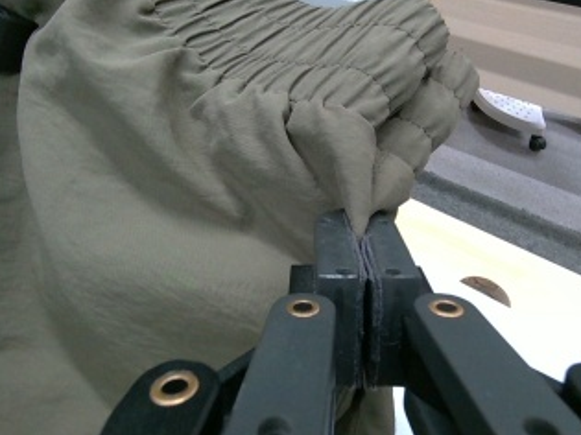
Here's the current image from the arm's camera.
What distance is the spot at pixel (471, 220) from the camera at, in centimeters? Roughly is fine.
I'd estimate 127 cm.
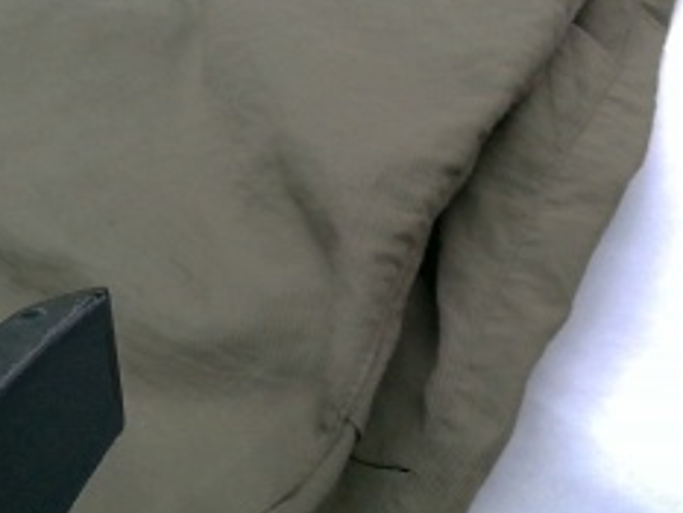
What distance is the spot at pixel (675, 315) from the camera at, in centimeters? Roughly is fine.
I'd estimate 14 cm.
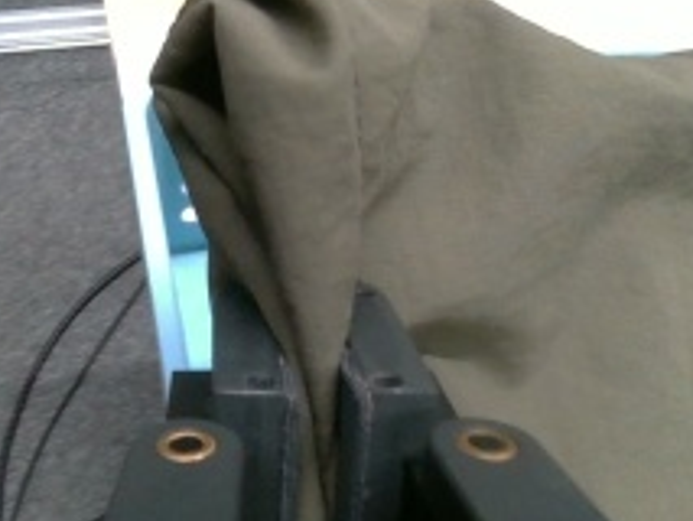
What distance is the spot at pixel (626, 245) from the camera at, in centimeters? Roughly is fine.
I'd estimate 18 cm.
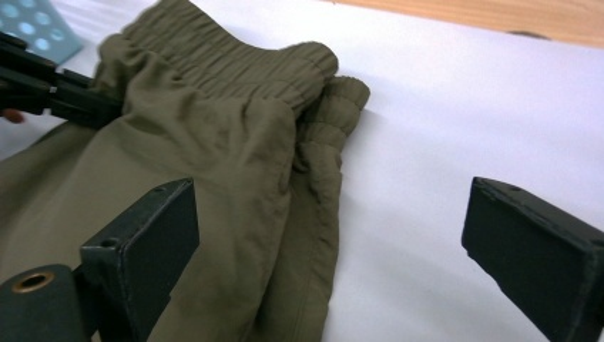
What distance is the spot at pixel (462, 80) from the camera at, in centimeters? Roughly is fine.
I'd estimate 19 cm.
